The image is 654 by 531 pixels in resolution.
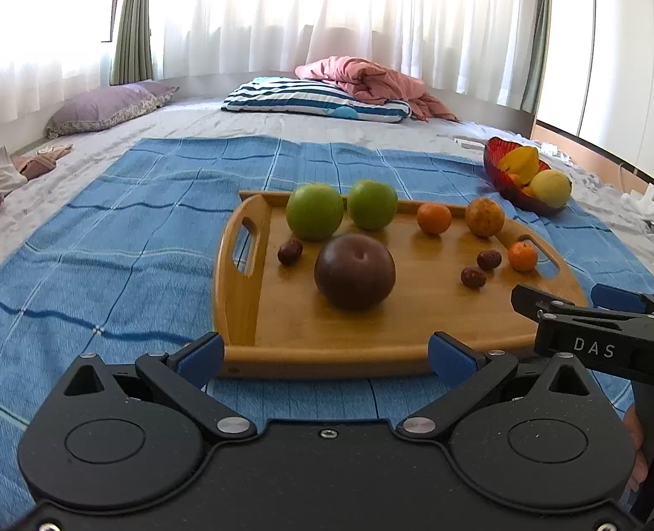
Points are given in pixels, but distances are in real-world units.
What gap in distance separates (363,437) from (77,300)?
289 mm

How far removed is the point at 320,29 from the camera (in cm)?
128.6

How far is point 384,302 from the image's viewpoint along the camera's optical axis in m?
0.262

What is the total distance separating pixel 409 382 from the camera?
0.670 ft

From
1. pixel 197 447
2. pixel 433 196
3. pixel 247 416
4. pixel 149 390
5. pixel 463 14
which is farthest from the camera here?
pixel 463 14

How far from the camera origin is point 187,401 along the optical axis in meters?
0.067

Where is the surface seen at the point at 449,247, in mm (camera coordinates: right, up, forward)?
(140, 20, 345)

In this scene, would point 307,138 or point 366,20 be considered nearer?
point 307,138

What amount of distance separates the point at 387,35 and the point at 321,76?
604 mm

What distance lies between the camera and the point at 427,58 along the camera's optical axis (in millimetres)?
1371

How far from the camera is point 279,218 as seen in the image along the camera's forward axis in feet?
1.189

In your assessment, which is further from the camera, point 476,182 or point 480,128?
point 480,128

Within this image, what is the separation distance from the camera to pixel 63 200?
1.248 feet

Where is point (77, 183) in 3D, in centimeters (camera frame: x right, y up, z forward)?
(-46.4, 14.8, 43.9)

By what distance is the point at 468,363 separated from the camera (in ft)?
0.323

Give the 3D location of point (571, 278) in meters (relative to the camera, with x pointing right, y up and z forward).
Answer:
(0.268, -0.017, 0.271)

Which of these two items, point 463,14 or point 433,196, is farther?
point 463,14

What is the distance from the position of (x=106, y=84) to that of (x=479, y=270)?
5.686ft

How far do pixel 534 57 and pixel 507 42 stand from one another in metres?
0.202

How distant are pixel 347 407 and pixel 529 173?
0.584m

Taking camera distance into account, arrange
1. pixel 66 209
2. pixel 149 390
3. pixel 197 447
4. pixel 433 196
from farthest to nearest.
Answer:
pixel 433 196 → pixel 66 209 → pixel 149 390 → pixel 197 447

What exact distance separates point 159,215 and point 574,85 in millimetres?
1782

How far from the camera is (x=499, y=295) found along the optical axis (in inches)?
11.13
